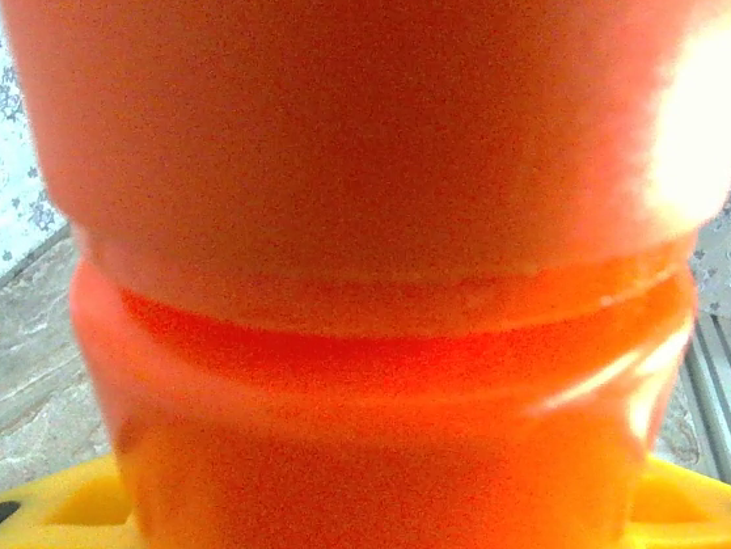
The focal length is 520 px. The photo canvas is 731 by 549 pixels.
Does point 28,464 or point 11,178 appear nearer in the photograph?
point 28,464

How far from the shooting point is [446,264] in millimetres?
44

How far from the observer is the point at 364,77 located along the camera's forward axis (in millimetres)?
37

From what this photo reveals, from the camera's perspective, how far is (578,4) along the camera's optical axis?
0.035 m

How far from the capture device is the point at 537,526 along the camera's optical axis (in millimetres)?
51

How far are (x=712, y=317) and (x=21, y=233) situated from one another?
32.54 inches

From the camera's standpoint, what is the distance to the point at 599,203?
44 mm

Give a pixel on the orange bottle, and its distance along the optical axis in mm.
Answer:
(376, 208), 42 mm

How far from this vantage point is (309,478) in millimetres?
46

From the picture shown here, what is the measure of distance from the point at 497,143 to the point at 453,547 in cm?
3.8

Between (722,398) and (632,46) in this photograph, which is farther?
(722,398)

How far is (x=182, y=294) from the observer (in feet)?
0.160

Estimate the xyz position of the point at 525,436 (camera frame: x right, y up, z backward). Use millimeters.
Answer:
(14, -15, -46)

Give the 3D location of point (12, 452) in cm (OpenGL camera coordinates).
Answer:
(-26.8, -13.5, -39.1)

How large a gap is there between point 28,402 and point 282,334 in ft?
1.543

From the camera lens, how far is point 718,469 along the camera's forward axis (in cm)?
49.4

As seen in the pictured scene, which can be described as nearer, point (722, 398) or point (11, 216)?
point (11, 216)

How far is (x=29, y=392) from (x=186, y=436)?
0.470 meters
